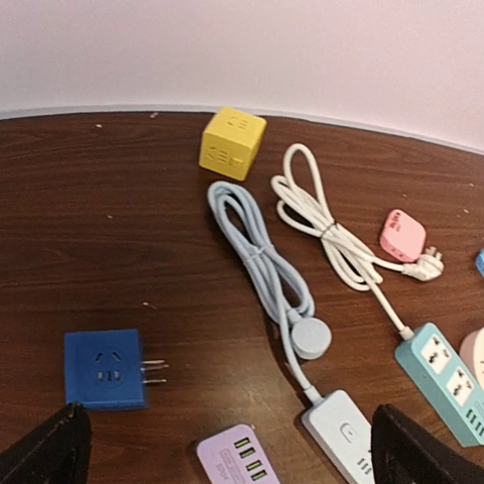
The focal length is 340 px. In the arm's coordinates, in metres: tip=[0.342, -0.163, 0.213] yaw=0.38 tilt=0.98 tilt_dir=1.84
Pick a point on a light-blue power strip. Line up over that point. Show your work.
Light-blue power strip: pixel (428, 358)
Going straight down, the gripper lands at: (195, 432)
Gap right in the picture ≈ 0.234 m
Gap up in the picture ≈ 0.057 m
Picture right, in the arm's axes = (cos(yaw), sin(yaw)) = (cos(0.38), sin(0.38)) = (0.929, 0.371)
Picture up, in the arm's axes = (-sin(yaw), cos(yaw)) = (-0.371, 0.929)
Move = gap right × picture right + gap up × picture up = 0.234 × (0.929, 0.371) + 0.057 × (-0.371, 0.929) = (0.196, 0.140) m
Target = tip + move = (0.342, -0.163) + (0.196, 0.140) = (0.538, -0.023) m
Length of the move = √(0.196² + 0.140²) = 0.241 m
Lined up to begin with (within 0.02 m)? 0.241 ≥ 0.02, so no
